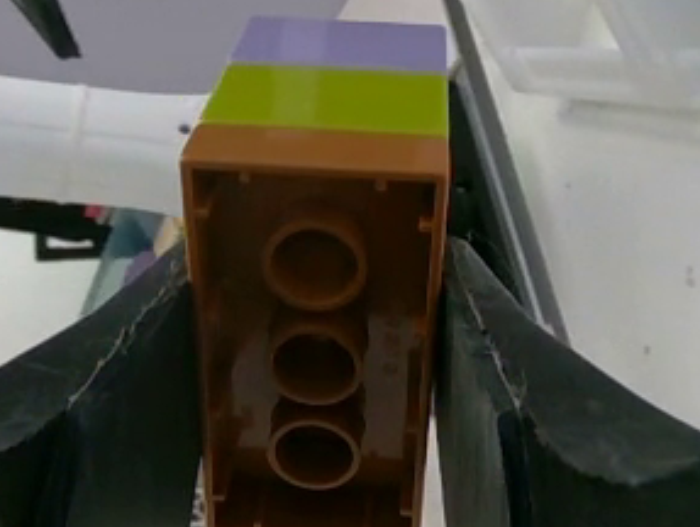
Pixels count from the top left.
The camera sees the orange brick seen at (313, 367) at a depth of 129 millimeters.
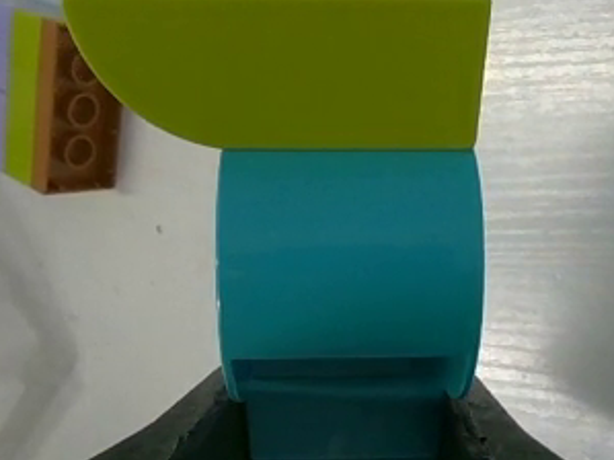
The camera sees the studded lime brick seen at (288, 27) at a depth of 98 millimeters.
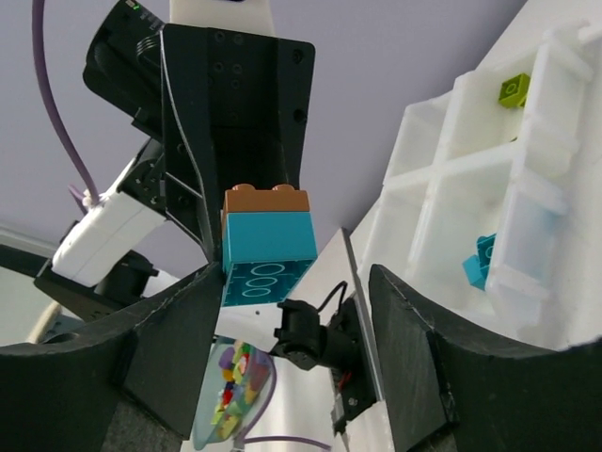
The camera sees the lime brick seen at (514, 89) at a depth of 463 millimeters.
